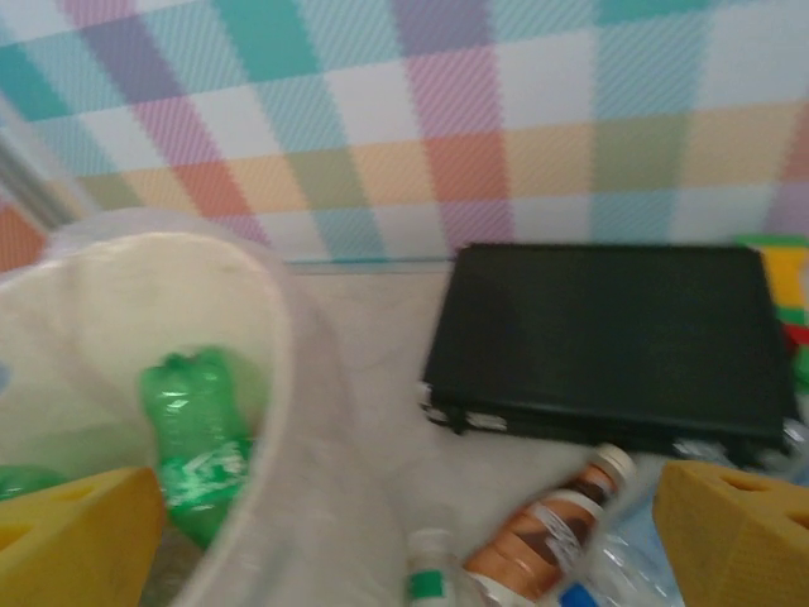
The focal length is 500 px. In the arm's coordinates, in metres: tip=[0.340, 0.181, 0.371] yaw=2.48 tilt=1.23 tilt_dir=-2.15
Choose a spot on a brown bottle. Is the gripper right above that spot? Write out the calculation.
Brown bottle: pixel (550, 538)
Spot straight below the gripper: below the image
Offset right in the image ≈ 0.036 m
Offset up in the image ≈ 0.085 m
Image right, in the arm's axes = (cos(yaw), sin(yaw)) = (cos(2.48), sin(2.48)) = (-0.789, 0.614)
Image up, in the arm's axes = (-sin(yaw), cos(yaw)) = (-0.614, -0.789)
Move = offset right * image right + offset up * image up = 0.036 * (-0.789, 0.614) + 0.085 * (-0.614, -0.789) = (-0.081, -0.045) m
New position = tip + move = (0.340, 0.181) + (-0.081, -0.045) = (0.259, 0.136) m
Distance to move = sqrt((-0.081)^2 + (-0.045)^2) = 0.093 m
Lined up (within 0.02 m)? 0.093 >= 0.02, so no
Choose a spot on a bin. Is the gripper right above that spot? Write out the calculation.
Bin: pixel (285, 342)
Spot straight below the gripper: below the image
Offset right in the image ≈ -0.065 m
Offset up in the image ≈ 0.093 m
Image right, in the arm's axes = (cos(yaw), sin(yaw)) = (cos(2.48), sin(2.48)) = (-0.789, 0.614)
Image up, in the arm's axes = (-sin(yaw), cos(yaw)) = (-0.614, -0.789)
Move = offset right * image right + offset up * image up = -0.065 * (-0.789, 0.614) + 0.093 * (-0.614, -0.789) = (-0.006, -0.113) m
New position = tip + move = (0.340, 0.181) + (-0.006, -0.113) = (0.334, 0.068) m
Distance to move = sqrt((-0.006)^2 + (-0.113)^2) = 0.113 m
Lined up (within 0.02 m)? 0.113 >= 0.02, so no
